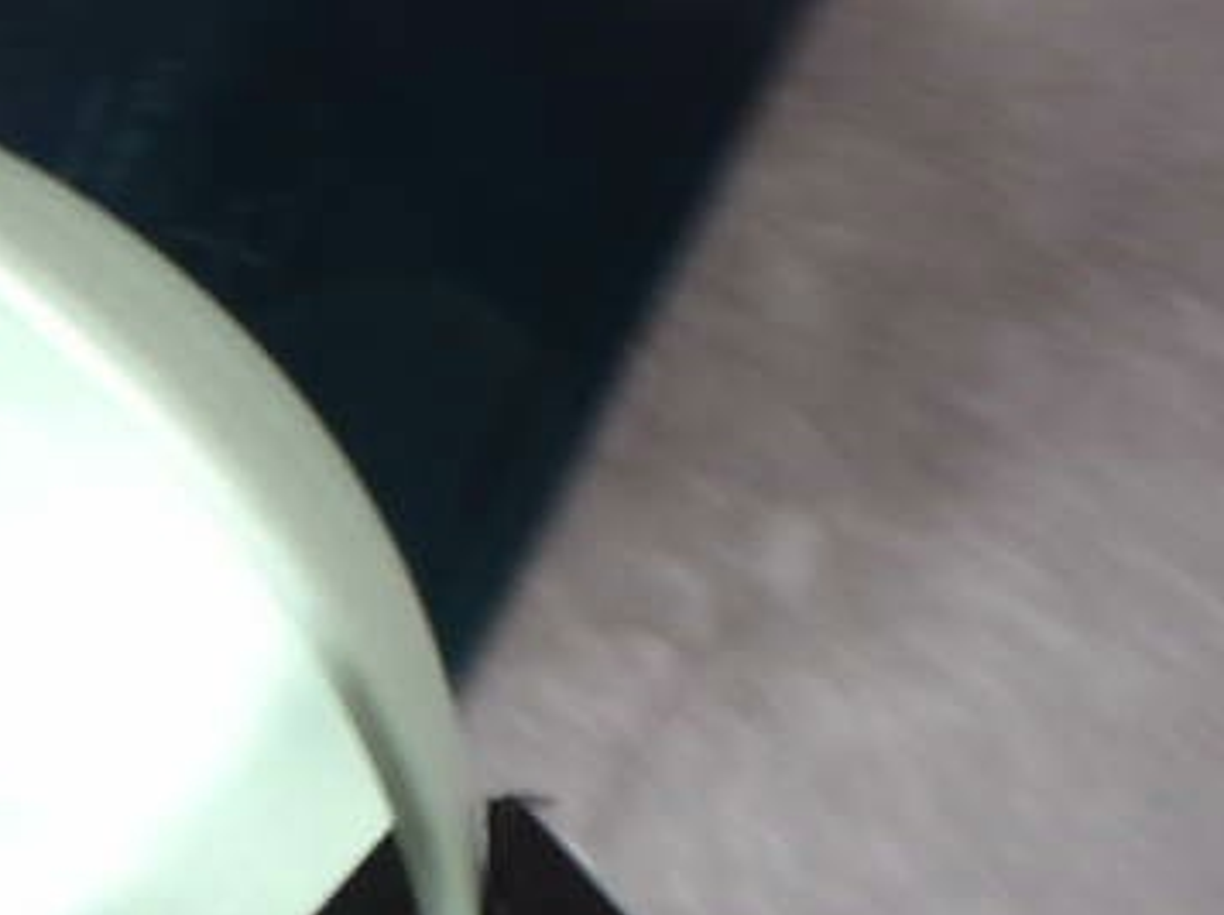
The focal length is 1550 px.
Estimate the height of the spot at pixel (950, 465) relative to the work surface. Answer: 0.0 cm
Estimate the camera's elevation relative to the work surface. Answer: 25.4 cm
